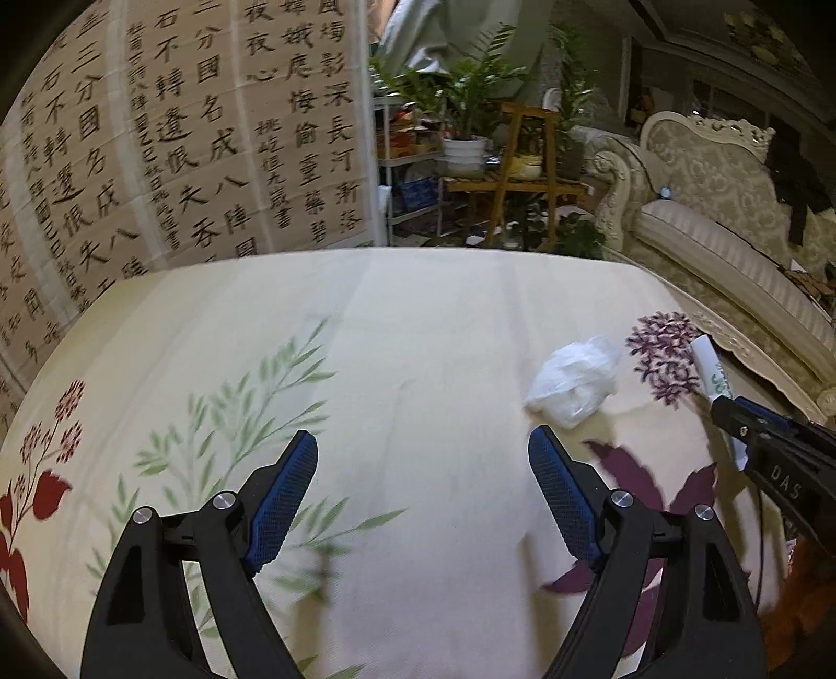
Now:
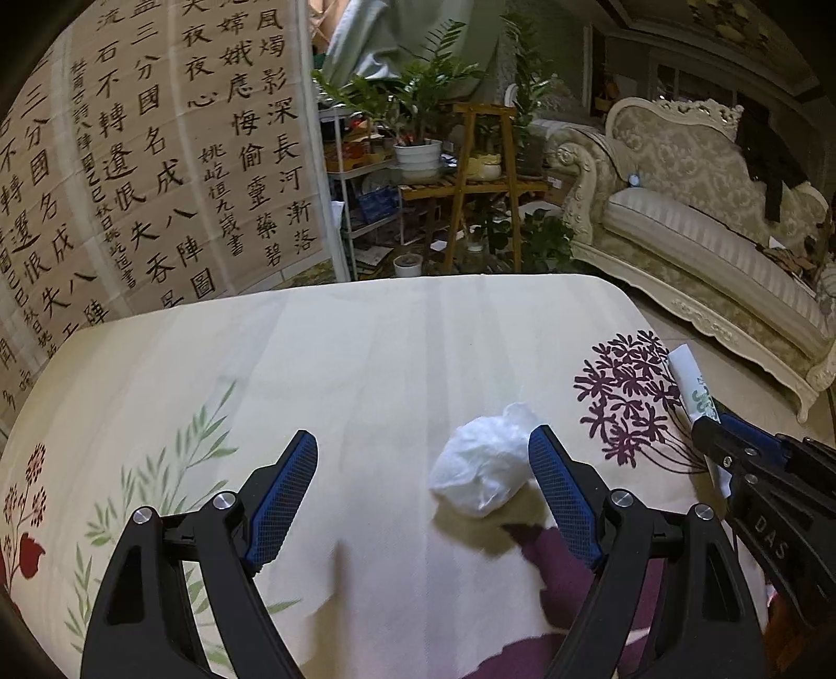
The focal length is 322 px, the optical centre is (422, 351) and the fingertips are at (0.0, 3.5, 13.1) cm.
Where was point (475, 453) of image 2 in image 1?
[573, 366]
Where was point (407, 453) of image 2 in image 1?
[502, 381]
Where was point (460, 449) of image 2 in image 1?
[560, 365]
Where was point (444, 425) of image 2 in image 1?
[530, 360]
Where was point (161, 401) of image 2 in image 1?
[240, 334]
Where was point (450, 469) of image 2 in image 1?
[550, 381]
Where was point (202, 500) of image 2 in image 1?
[294, 421]
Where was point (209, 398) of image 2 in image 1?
[297, 331]
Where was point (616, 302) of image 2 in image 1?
[655, 289]
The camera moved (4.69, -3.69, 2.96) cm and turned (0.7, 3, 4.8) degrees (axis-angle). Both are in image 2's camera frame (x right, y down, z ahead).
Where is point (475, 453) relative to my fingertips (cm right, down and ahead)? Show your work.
In image 1: (573, 366)
Lens distortion: small
Corrected for the turn = (573, 366) rotated by (-0.7, -3, -4.8) degrees = (554, 358)
Disparity in y = 358 - 453 = -95 px
Pixels from centre = 358 - 351 = 7 px
Depth = (focal length * move down - pixels from centre * move ahead) / disparity = (322 * (-3.69) - 7 * 2.96) / (-95) = (-1188.18 - 20.72) / (-95) = -1208.9 / (-95) = 12.7 cm
Right of the camera: about 2.2 cm
Down from the camera: about 4.2 cm
Offset = (right, down, depth) - fingertips = (2.2, 4.2, 12.7) - (0.0, 3.5, 13.1) = (2.2, 0.7, -0.4) cm
Between the fingers? maybe
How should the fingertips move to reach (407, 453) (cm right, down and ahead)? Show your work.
In image 1: (502, 381)
Lens distortion: small
Corrected for the turn = (502, 381) rotated by (-0.7, -3, -4.8) degrees = (487, 379)
Disparity in x = 487 - 407 = 80 px
Pixels from centre = 487 - 422 = 65 px
Depth = (focal length * move right - pixels from centre * move ahead) / disparity = (322 * 4.69 - 65 * 2.96) / 80 = (1510.18 - 192.4) / 80 = 1317.78 / 80 = 16.5 cm
Right of the camera: about -0.8 cm
Down from the camera: about 5.4 cm
Offset = (right, down, depth) - fingertips = (-0.8, 5.4, 16.5) - (0.0, 3.5, 13.1) = (-0.8, 1.9, 3.4) cm
Between the fingers? no
